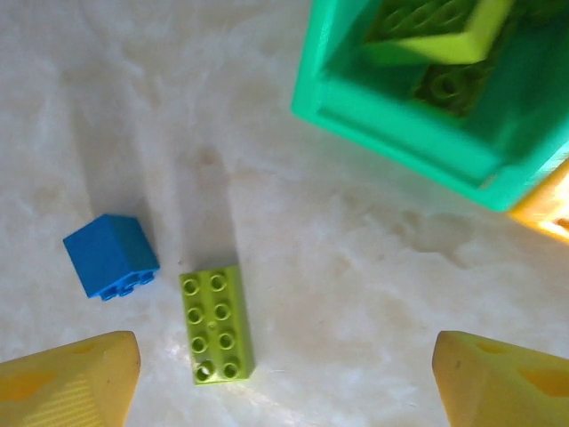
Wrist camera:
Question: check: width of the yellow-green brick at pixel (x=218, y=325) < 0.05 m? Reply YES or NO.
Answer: YES

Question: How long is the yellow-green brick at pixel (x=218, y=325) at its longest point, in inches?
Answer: 2.5

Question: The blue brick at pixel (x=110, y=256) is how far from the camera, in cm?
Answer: 19.6

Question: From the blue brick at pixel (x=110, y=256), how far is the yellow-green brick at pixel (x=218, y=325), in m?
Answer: 0.072

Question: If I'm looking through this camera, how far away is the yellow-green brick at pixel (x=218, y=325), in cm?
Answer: 19.8

